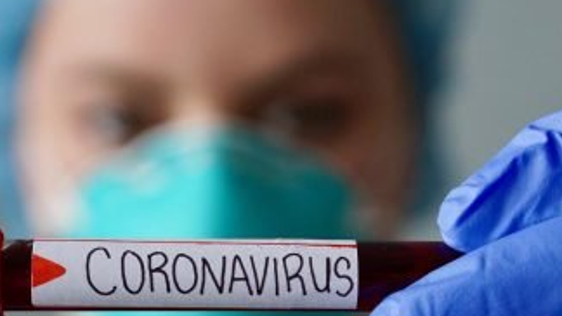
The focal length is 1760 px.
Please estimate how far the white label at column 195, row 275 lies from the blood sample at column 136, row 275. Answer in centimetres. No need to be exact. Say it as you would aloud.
One centimetre.
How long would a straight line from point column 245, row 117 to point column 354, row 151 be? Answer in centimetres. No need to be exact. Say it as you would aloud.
Three centimetres.
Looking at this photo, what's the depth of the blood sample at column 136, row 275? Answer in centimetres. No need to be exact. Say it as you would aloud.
Thirty centimetres.
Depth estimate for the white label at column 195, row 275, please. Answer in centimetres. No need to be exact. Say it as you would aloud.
Thirty centimetres.
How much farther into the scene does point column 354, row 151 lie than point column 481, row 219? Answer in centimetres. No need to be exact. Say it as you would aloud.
Twelve centimetres.
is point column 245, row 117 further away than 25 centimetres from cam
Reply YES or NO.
YES.
